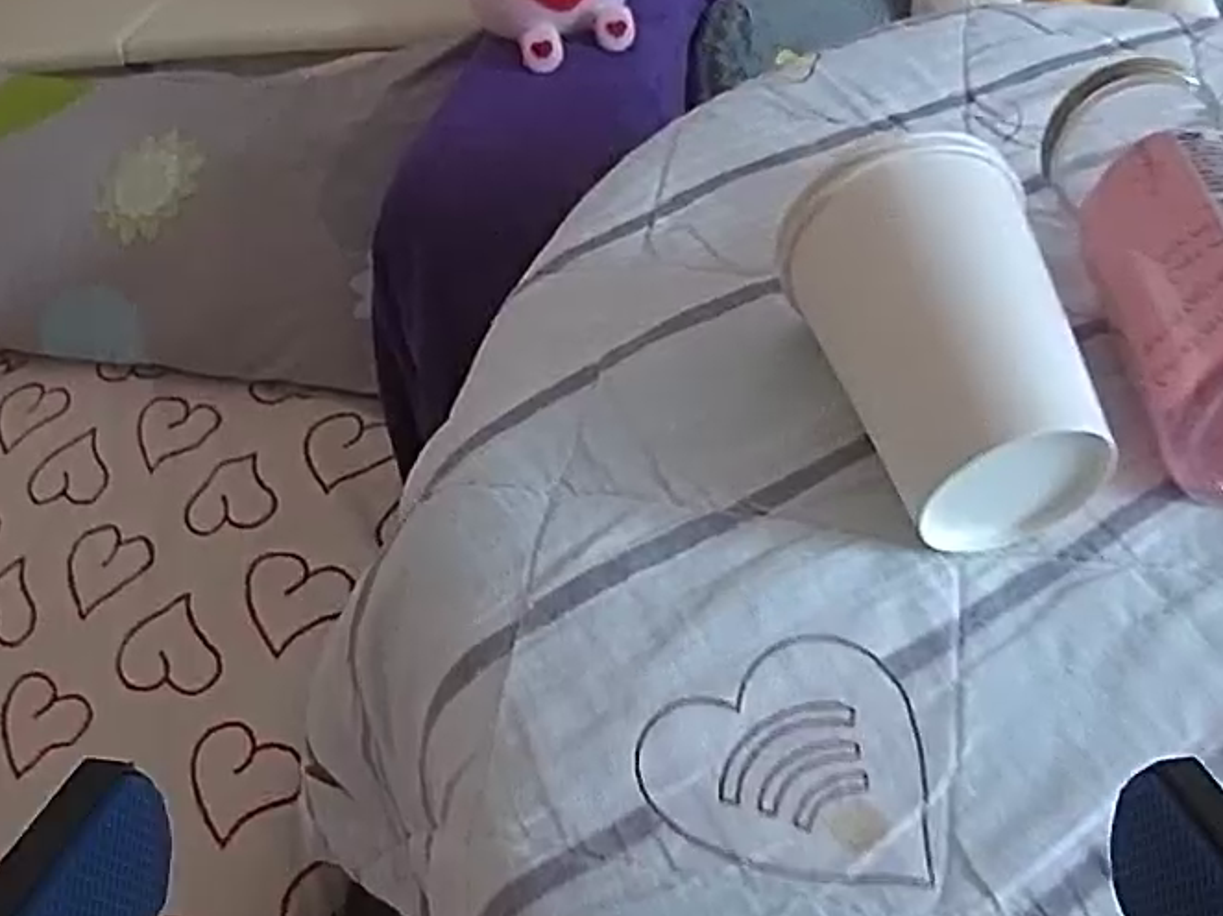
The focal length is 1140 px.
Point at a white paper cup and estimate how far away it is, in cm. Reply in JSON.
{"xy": [909, 255], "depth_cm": 27.0}
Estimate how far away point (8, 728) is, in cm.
76.0
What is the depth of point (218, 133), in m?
0.994
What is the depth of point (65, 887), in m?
0.085
